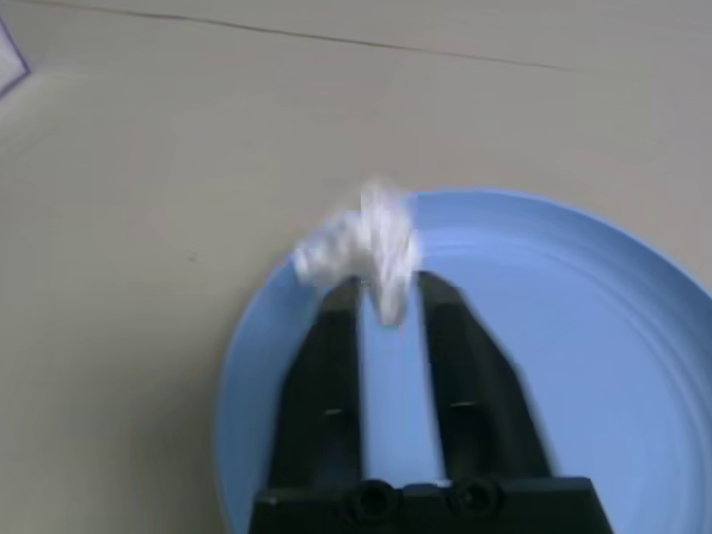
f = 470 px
What is the depth value of the spot at pixel (102, 356)? Answer in a sentence.

The depth is 20 cm.

How far does the spot at pixel (91, 479) lie from the point of view of this shot? Tell me briefly.

Looks like 17 cm.

Tell me how far it is between the spot at pixel (91, 479) and the spot at pixel (523, 24). Answer in a sentence.

It comes to 44 cm.

Which is further into the scene, the spot at pixel (390, 110) or the spot at pixel (216, 330)? Tell me briefly.

The spot at pixel (390, 110).

